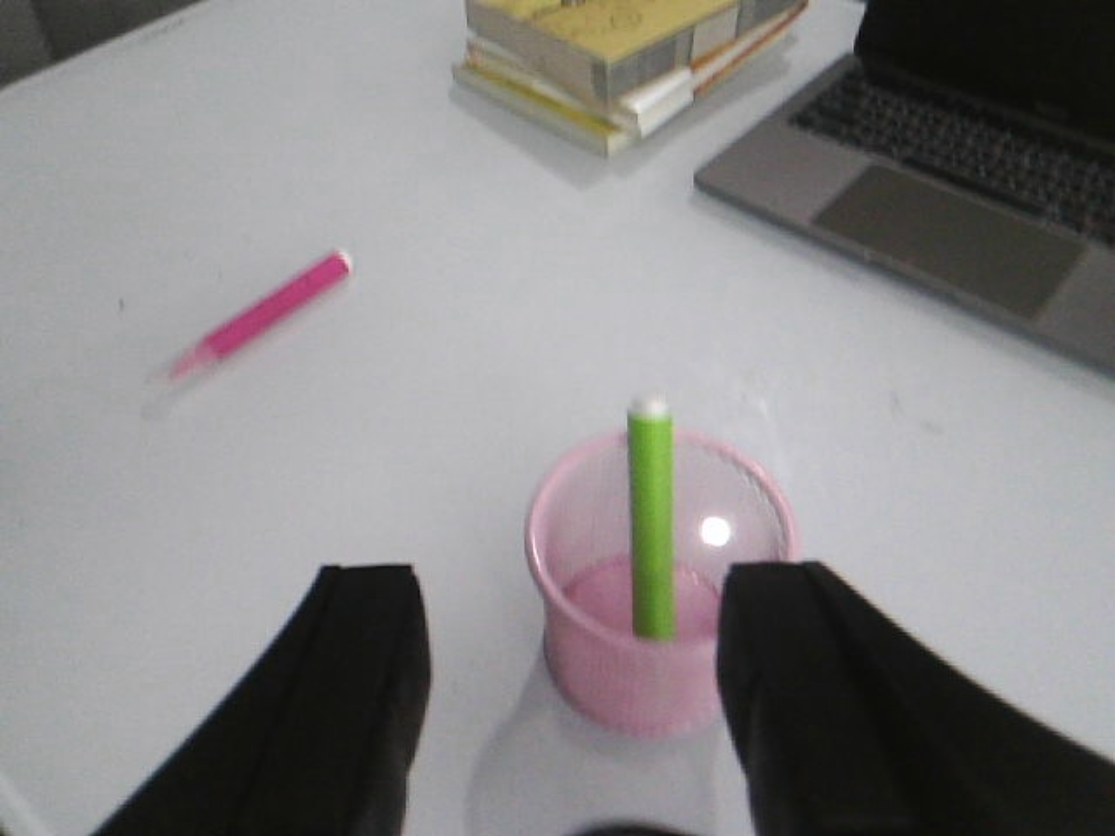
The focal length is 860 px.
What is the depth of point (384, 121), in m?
0.610
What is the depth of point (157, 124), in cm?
60.9
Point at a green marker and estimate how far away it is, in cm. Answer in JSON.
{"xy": [648, 417], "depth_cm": 28.6}
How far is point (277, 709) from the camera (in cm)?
8.7
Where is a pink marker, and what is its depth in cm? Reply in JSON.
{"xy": [316, 279], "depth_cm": 48.6}
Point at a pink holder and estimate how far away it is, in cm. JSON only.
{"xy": [640, 687], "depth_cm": 28.7}
